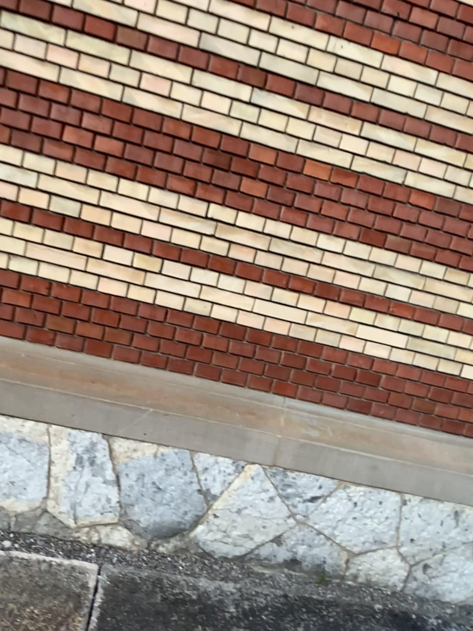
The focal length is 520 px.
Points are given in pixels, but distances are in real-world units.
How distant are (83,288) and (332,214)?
114 centimetres

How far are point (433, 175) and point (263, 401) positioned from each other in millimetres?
1274

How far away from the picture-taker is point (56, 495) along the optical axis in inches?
91.1

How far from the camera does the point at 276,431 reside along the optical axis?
2.39m

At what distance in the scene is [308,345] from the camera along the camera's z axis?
2.42m

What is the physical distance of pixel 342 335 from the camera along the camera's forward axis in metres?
2.42

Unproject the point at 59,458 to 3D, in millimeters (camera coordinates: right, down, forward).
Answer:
(-776, 658, 2281)

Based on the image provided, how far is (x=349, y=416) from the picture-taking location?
2490 millimetres

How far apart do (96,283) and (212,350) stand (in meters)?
0.59

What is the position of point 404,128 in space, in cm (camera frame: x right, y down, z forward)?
(73, -78, 225)

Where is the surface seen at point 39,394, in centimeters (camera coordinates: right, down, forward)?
(-85, 37, 224)

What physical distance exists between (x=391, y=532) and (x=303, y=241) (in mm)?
1483

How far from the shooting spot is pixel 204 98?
215 centimetres

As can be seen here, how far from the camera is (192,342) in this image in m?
2.36

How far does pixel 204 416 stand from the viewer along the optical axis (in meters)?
2.34

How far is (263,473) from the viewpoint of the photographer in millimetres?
2398

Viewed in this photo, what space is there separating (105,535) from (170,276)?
1.22m

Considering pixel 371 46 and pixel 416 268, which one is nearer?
pixel 371 46

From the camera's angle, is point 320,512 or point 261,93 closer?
point 261,93

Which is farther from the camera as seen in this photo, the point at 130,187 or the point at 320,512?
the point at 320,512

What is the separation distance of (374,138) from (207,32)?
83 centimetres
